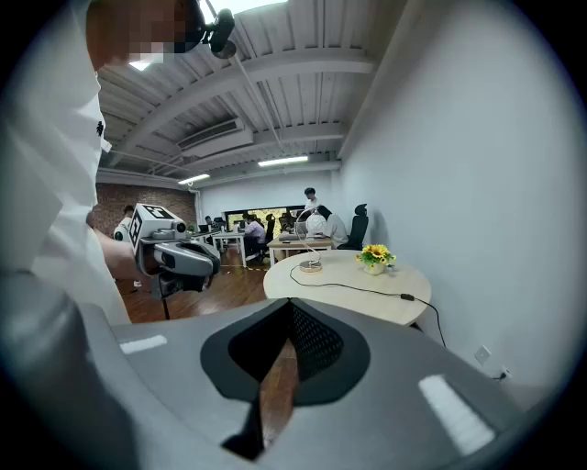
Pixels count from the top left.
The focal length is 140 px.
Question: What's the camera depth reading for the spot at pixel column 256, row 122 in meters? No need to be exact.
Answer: Maybe 2.3 metres.

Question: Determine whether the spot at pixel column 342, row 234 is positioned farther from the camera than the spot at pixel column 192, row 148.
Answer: no

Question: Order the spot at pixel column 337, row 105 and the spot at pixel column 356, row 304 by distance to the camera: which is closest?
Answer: The spot at pixel column 356, row 304 is nearer.

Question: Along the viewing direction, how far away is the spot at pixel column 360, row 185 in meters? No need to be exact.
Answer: Close to 2.4 metres.

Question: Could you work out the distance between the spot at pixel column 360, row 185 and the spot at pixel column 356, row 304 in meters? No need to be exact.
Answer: Around 2.4 metres.

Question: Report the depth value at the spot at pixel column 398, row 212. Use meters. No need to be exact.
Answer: Close to 1.3 metres.

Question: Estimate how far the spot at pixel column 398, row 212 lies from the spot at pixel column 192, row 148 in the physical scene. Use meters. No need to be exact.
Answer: I'd say 3.6 metres.

